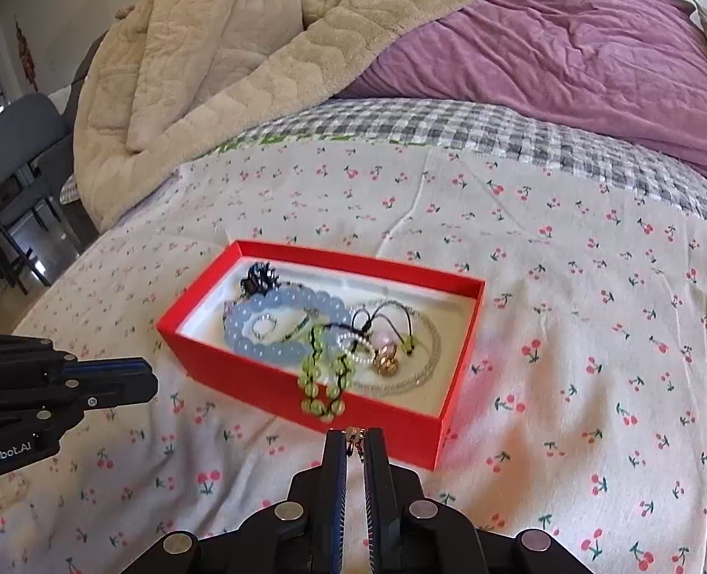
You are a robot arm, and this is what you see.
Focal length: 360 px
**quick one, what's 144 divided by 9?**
It's 16

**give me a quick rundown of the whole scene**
A red box with a pale interior sits on a bed, holding beaded bracelets and other small jewelry. Black gripper parts show at the bottom and left edges. Behind the box are a beige blanket, a checked fabric and a purple cover, with a dark chair off to the left.

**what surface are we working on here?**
It's a bed covered with a white sheet that has a small cherry print.

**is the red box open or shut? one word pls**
Open

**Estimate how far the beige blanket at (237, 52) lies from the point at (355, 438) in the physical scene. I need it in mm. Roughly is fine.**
Somewhere around 877 millimetres.

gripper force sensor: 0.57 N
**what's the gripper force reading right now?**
The gripper force sensor reads 0.57 N.

